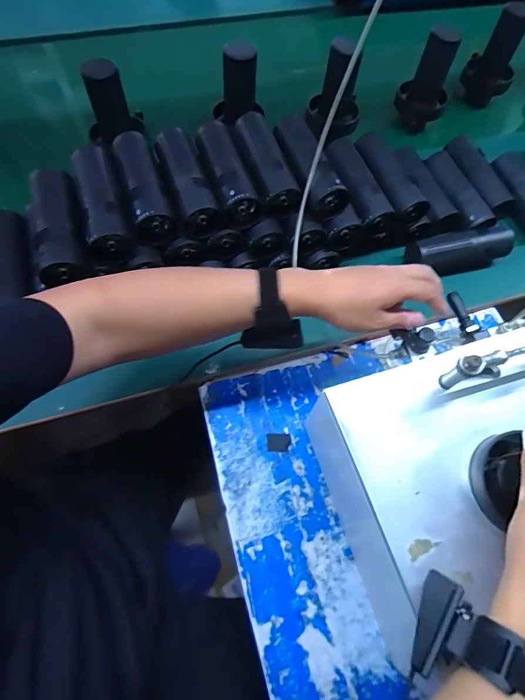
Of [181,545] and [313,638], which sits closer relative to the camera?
[313,638]

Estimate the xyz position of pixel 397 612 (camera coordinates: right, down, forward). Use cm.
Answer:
(16.3, 31.7, 48.6)

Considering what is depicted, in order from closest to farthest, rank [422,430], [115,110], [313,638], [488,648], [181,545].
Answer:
[488,648]
[422,430]
[313,638]
[115,110]
[181,545]

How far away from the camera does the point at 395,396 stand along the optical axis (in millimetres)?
438

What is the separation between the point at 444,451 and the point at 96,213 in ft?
1.587

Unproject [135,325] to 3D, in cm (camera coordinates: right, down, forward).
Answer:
(-12.4, -2.4, 39.3)

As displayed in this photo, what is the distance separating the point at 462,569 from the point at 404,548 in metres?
0.053

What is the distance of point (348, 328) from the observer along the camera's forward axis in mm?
429

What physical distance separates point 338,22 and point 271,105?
1.543ft

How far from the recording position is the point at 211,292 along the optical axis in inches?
15.95

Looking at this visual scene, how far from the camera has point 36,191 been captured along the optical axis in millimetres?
552

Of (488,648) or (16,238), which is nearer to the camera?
(488,648)

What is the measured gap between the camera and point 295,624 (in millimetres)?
479

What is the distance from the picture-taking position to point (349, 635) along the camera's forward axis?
1.562ft

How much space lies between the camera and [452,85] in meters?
0.945

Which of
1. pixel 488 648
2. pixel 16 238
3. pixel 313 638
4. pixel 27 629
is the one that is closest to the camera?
pixel 488 648

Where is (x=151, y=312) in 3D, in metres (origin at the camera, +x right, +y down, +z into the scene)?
(-0.109, -0.036, 0.394)

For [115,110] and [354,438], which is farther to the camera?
[115,110]

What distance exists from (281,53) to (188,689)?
138.7cm

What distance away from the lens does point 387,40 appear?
1.015 meters

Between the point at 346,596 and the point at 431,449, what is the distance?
227 millimetres

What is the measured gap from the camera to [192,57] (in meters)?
0.988

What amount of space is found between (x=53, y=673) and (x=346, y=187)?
1.994 feet
